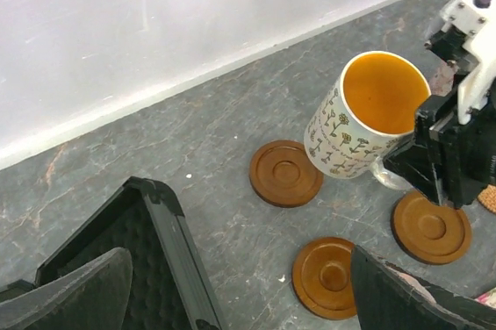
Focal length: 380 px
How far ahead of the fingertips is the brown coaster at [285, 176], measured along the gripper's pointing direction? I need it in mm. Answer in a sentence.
Counting only the direction the gripper points, the brown coaster at [285, 176] is ahead of the jaw tips by 311 mm.
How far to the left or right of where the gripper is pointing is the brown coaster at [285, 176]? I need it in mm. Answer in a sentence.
With respect to the gripper tips, the lateral displacement of the brown coaster at [285, 176] is 66 mm to the right.
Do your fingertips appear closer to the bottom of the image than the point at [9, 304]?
No.
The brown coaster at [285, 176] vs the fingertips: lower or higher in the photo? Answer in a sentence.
The brown coaster at [285, 176] is higher in the photo.
